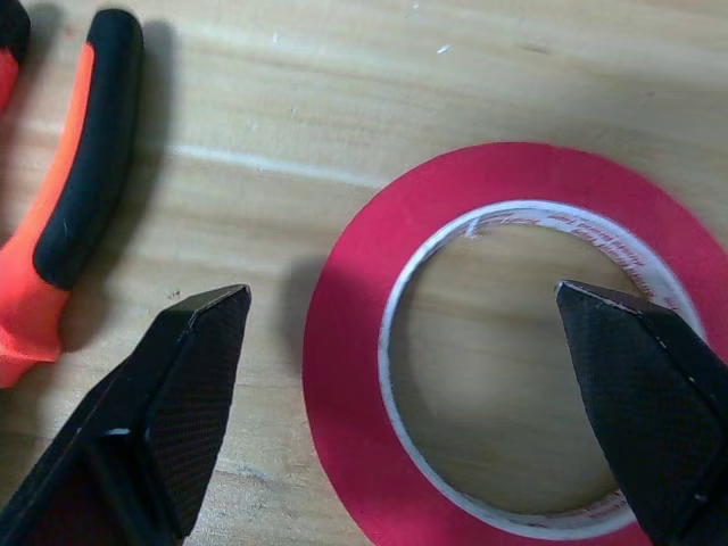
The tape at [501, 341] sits 11.4 cm from the camera.
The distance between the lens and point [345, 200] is 12.4 cm.
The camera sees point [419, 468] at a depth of 10.0 cm.
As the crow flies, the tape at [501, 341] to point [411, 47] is 9.4 cm.
